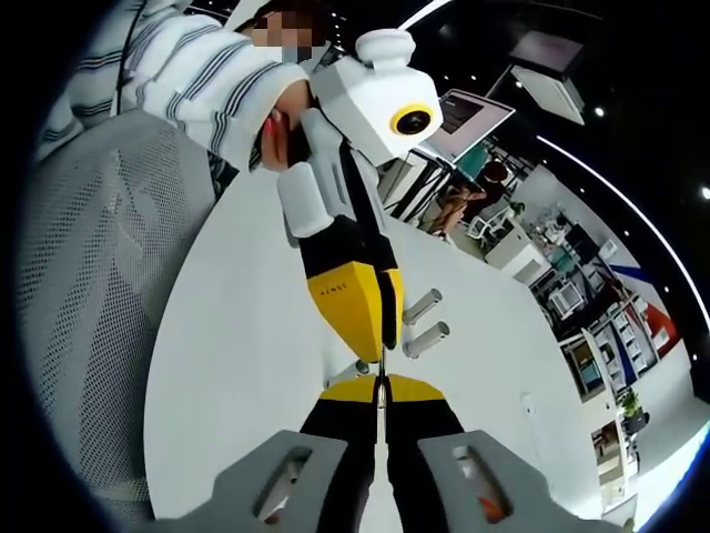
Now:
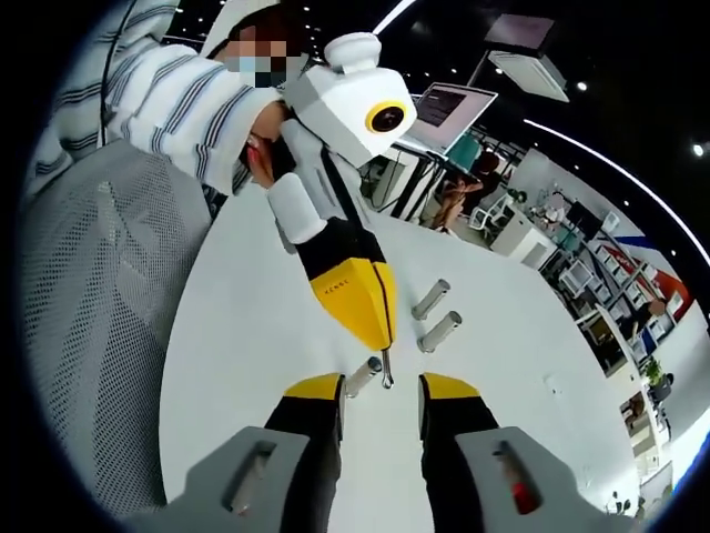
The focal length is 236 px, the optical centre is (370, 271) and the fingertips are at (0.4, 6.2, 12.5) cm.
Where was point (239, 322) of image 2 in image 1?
[233, 312]
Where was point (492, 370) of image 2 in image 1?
[471, 382]
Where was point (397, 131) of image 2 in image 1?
[420, 136]
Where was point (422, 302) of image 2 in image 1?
[412, 308]
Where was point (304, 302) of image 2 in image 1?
[298, 300]
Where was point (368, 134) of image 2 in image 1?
[392, 135]
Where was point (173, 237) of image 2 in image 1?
[176, 211]
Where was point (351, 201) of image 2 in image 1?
[368, 203]
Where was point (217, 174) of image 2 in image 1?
[235, 145]
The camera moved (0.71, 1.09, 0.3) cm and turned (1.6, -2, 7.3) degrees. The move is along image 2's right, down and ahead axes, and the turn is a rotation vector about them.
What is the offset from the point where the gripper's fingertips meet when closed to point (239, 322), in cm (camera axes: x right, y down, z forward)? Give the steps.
Same point in image 1: (233, 312)
Lens distortion: noticeable, but triangulation still works here
Corrected for the turn = (233, 312) rotated by (-1.6, 2, -7.3) degrees = (250, 334)
Disparity in y = 334 - 322 = 12 px
Pixels from centre = 334 - 271 = 63 px
Depth = (focal length × move down - pixels from centre × move ahead) / disparity = (236 × 1.09 - 63 × 0.3) / 12 = (257.24 - 18.9) / 12 = 238.34 / 12 = 19.9 cm
Right of the camera ≈ -12.7 cm
Down from the camera ≈ 4.9 cm
Offset = (right, down, depth) - fingertips = (-12.7, 4.9, 19.9) - (0.4, 6.2, 12.5) = (-13.1, -1.3, 7.4) cm
If I closed now, would that point be between the fingertips? no
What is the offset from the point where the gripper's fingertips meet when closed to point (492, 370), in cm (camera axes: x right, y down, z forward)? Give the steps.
Same point in image 1: (471, 382)
Lens distortion: too large to triangulate
Estimated depth ≈ 30.2 cm
Right of the camera ≈ 18.6 cm
Down from the camera ≈ 15.0 cm
Offset = (right, down, depth) - fingertips = (18.6, 15.0, 30.2) - (0.4, 6.2, 12.5) = (18.2, 8.8, 17.7) cm
If I closed now, would that point be between the fingertips? no
